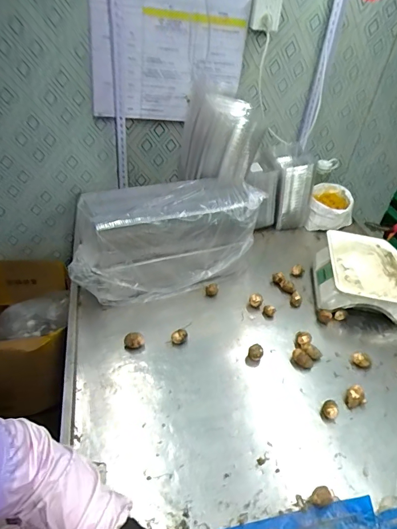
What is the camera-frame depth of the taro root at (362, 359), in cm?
96.1
